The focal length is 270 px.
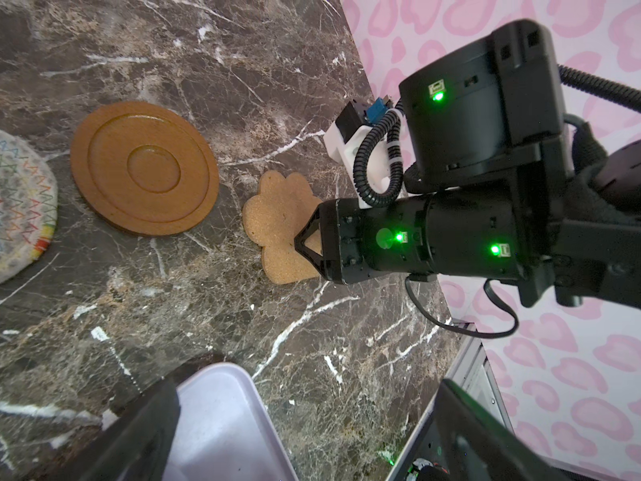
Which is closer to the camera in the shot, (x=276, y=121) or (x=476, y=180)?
(x=476, y=180)

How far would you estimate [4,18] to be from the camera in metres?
0.180

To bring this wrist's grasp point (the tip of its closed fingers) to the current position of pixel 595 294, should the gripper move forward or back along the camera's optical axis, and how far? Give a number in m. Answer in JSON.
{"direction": "forward", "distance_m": 0.030}

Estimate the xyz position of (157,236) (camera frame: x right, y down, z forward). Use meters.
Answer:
(-0.139, -0.003, 0.220)

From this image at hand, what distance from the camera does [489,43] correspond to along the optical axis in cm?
12.8

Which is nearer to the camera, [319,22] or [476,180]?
[476,180]

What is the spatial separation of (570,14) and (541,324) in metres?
0.439

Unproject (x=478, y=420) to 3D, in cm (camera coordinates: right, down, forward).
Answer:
(4.2, 4.5, 7.6)

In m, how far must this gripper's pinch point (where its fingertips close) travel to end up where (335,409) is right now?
0.251

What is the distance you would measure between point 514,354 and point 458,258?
1.686 ft

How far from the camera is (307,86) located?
1.241 feet

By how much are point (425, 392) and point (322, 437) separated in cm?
20.9

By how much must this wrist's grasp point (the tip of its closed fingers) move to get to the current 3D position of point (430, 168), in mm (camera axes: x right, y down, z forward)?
(69, -89, 64)

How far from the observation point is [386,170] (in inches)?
9.11

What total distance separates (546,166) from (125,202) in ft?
0.872

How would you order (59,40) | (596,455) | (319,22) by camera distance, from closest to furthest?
(59,40) → (319,22) → (596,455)

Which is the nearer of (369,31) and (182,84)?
(182,84)

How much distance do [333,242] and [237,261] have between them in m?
0.104

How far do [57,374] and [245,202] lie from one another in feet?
0.621

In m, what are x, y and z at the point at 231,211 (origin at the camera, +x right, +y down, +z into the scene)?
(-0.091, -0.028, 0.268)

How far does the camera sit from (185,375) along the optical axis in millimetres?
216

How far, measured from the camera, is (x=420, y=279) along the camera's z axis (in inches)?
8.36

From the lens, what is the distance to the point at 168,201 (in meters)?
0.222

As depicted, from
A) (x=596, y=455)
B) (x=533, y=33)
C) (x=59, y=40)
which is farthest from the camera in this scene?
(x=596, y=455)

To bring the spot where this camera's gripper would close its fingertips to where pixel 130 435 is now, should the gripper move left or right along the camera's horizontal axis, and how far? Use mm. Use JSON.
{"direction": "left", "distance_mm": 42}

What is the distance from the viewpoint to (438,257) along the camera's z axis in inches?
7.16

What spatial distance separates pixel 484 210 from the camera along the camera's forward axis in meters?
0.157
